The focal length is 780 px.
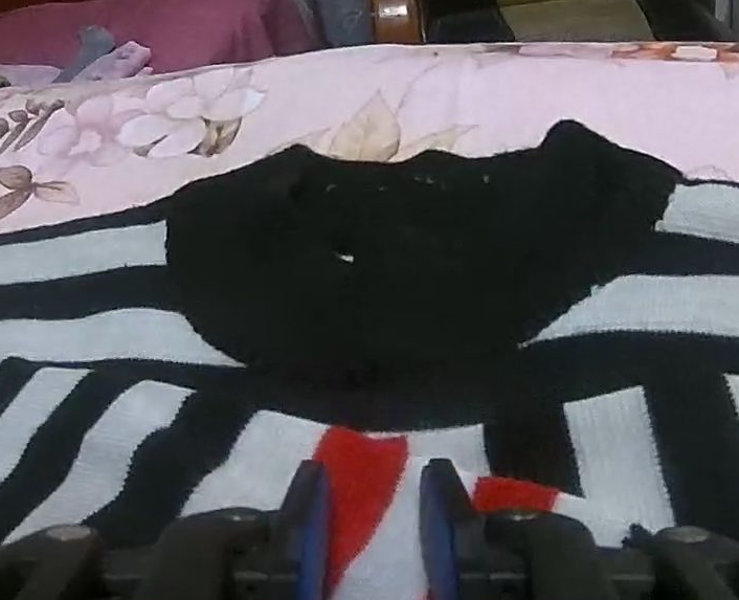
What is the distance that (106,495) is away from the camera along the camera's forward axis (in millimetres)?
164

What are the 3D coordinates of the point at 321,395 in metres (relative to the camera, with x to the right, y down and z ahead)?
(-0.012, 0.025, 0.201)

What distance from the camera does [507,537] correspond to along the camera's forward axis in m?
0.100

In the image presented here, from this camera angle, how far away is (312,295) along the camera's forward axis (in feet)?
0.758

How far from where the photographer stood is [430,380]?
0.649 feet

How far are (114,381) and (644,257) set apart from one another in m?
0.155

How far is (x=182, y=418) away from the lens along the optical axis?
0.600ft

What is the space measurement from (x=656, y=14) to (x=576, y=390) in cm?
103.7

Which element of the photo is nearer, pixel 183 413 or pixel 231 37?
pixel 183 413

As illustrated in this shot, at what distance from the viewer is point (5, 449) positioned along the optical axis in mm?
196

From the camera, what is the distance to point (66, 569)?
8.1cm

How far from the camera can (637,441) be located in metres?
0.169

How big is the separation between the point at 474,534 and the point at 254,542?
0.030 meters

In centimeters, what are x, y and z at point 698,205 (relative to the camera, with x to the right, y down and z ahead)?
(10.1, -2.9, 22.3)

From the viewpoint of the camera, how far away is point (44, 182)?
321 mm

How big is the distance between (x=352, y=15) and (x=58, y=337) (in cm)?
127.5

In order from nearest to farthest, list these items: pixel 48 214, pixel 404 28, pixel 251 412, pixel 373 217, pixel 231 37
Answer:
pixel 251 412, pixel 373 217, pixel 48 214, pixel 404 28, pixel 231 37

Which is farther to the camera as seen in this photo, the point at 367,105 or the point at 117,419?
the point at 367,105

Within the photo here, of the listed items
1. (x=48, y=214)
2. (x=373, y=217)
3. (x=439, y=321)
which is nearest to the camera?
(x=439, y=321)

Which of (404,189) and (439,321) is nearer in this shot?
(439,321)

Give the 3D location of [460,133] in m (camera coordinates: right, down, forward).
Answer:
(0.033, -0.061, 0.278)

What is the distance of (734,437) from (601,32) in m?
0.985

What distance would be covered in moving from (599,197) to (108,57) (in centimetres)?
111.4
